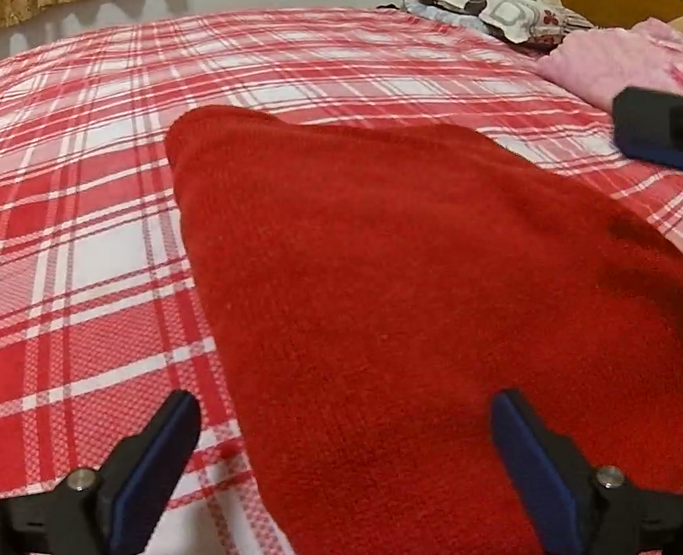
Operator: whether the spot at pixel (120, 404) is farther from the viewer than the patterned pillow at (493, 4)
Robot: no
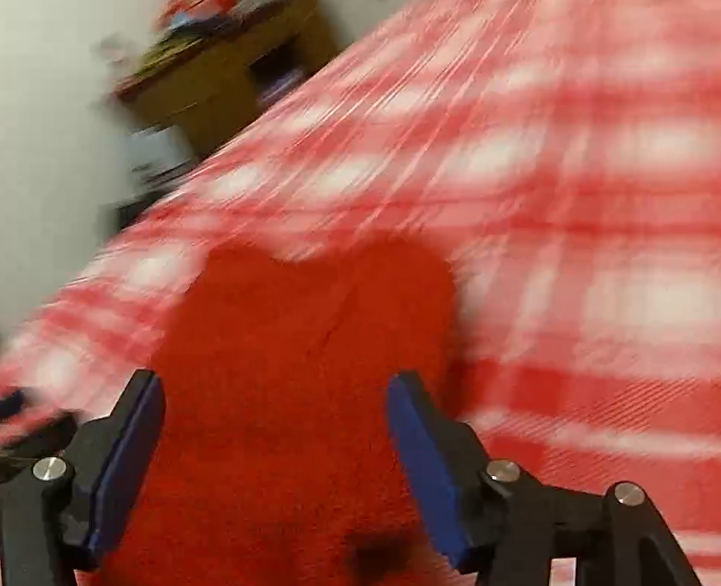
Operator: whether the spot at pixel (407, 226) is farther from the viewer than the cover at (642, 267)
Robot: yes
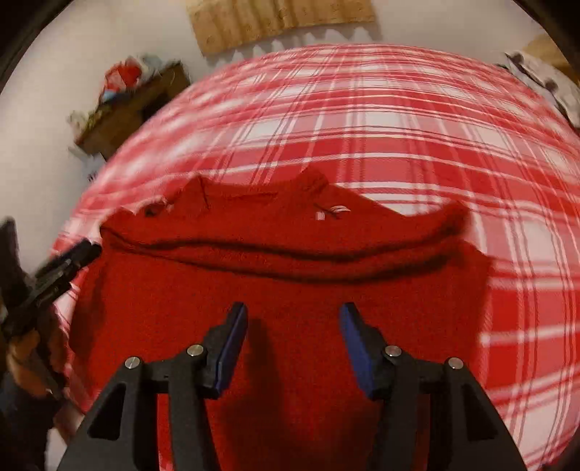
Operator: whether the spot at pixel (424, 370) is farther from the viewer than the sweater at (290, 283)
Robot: no
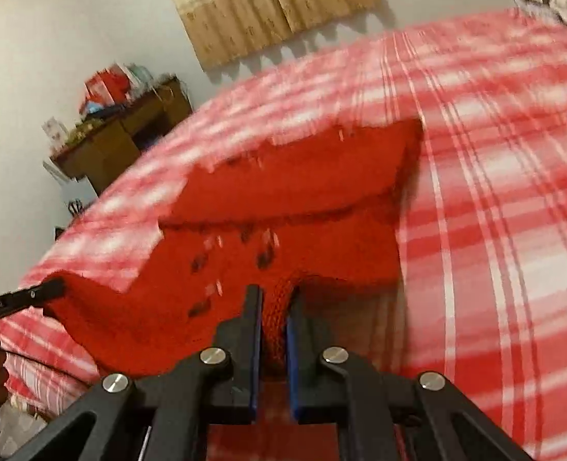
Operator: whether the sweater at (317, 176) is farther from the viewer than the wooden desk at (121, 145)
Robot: no
